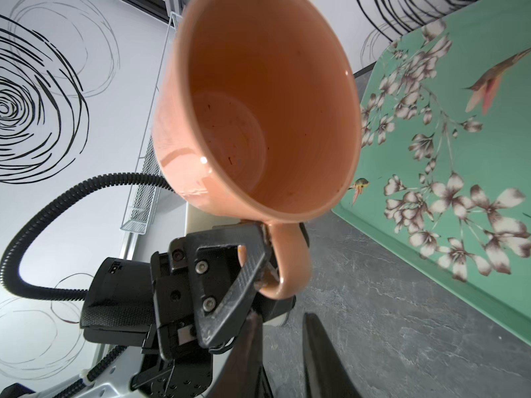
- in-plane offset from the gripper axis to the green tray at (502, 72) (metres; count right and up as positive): [0.238, 0.094]
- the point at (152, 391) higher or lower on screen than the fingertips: lower
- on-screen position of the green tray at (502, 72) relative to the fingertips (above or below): above
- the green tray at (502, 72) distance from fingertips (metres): 0.334
